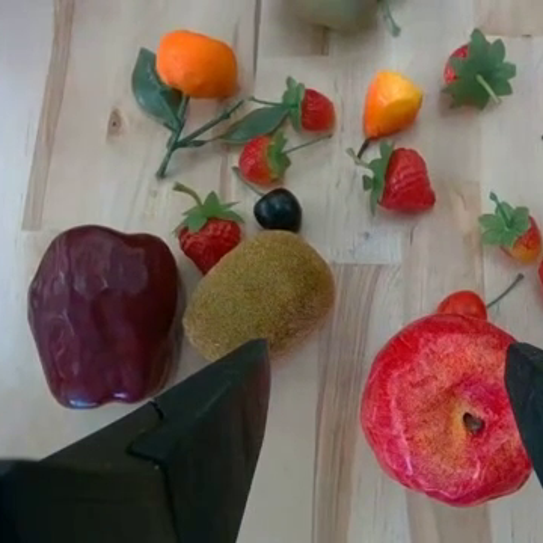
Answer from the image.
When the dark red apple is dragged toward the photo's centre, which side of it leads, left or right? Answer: right
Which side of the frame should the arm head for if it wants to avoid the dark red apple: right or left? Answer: right
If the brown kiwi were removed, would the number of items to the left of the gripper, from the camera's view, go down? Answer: yes
